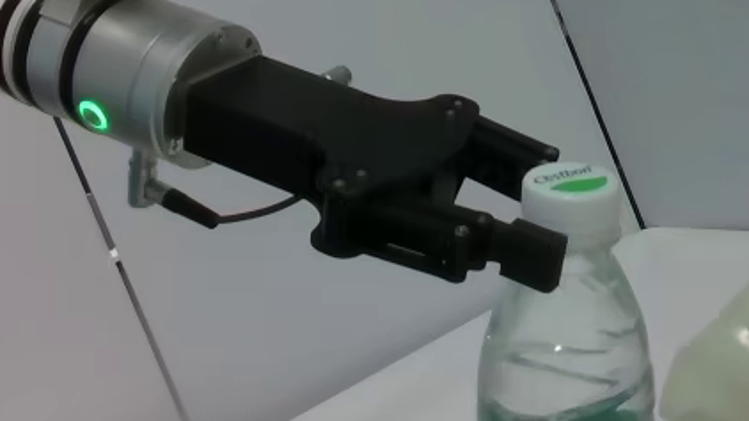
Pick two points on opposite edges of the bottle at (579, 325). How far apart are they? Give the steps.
Actual size ≈ 5.5 cm
Endpoints: (490, 325), (643, 325)
Size in pixels = 643 - 490 = 153 px
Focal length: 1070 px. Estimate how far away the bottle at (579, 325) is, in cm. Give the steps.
Distance = focal length × actual size / size in pixels = 1070 × 5.5 / 153 = 38.5 cm
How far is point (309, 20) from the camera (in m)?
0.872
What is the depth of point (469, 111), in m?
0.406
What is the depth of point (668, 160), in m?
0.893
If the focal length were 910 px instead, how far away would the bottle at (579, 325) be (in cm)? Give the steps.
Distance = focal length × actual size / size in pixels = 910 × 5.5 / 153 = 32.7 cm
